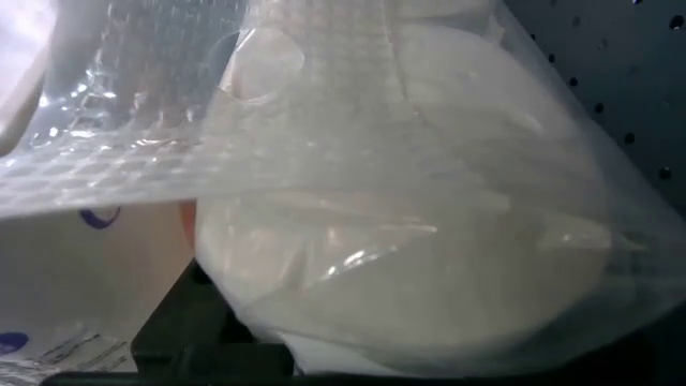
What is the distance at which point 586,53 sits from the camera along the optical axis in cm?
19.2

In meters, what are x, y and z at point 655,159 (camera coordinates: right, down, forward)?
(0.145, -0.015, 0.163)

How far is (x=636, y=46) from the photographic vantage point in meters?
0.169

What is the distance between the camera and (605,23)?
0.183 meters

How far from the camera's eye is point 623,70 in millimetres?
175

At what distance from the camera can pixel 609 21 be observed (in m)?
0.181

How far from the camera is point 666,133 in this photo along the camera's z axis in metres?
0.160

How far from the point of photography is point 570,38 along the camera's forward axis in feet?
0.659

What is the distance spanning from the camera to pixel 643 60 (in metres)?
0.167

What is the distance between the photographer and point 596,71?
188 millimetres
